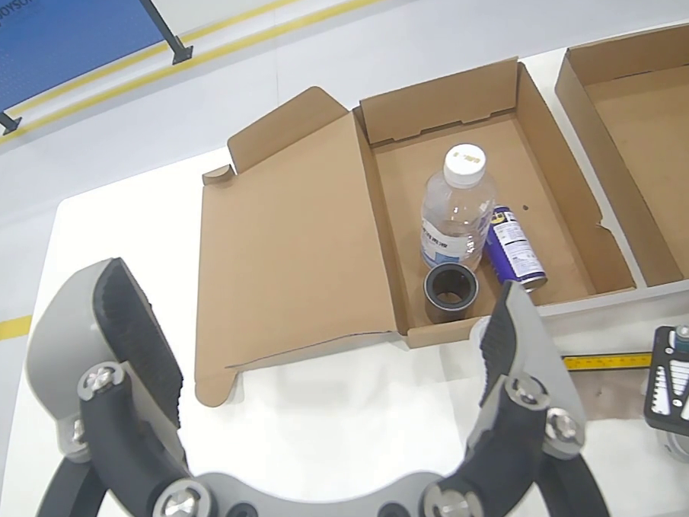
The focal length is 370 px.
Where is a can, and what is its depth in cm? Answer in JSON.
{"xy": [509, 251], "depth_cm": 37.5}
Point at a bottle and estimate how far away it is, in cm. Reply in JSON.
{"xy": [458, 201], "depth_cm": 29.6}
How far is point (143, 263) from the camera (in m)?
0.57
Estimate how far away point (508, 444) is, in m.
0.07
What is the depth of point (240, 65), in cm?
210.5
